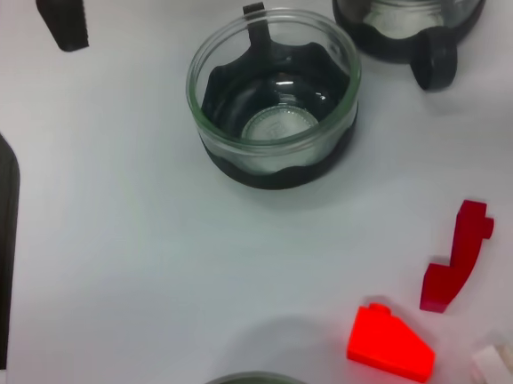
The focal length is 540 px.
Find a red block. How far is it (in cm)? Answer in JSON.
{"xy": [383, 344], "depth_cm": 21.6}
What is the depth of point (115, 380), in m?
0.241
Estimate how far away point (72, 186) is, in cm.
29.1
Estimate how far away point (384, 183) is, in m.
0.256
